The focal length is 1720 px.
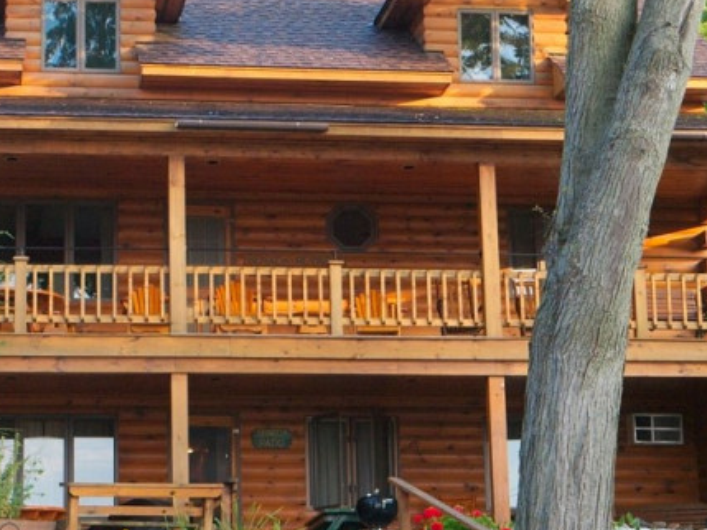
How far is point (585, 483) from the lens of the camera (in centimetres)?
1432

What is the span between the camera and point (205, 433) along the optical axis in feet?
71.8

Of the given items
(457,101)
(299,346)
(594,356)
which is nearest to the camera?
(594,356)

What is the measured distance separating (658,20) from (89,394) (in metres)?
9.75

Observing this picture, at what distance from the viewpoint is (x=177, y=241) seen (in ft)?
64.0

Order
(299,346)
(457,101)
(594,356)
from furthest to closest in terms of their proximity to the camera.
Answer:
1. (457,101)
2. (299,346)
3. (594,356)

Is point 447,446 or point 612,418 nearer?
point 612,418

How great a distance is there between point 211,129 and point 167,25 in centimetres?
421

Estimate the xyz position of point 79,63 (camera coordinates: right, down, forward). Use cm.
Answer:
(-355, -262, 2223)

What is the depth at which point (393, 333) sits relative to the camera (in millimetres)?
21513

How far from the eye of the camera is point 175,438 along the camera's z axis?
62.5 feet

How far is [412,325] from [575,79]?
18.5ft

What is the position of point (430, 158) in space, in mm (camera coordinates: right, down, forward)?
(929, -1278, 20820)

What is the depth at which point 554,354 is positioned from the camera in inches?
574

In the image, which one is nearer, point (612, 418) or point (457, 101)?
point (612, 418)

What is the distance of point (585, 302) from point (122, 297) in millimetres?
8862

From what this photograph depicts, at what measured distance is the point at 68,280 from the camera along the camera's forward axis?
19.3m

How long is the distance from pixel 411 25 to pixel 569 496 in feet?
35.9

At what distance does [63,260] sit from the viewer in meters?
22.3

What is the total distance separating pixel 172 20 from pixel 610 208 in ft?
33.7

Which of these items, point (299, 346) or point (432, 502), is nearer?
point (432, 502)

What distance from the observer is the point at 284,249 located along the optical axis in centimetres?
2266

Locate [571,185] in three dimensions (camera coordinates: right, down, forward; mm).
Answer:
(1873, -689, 15009)
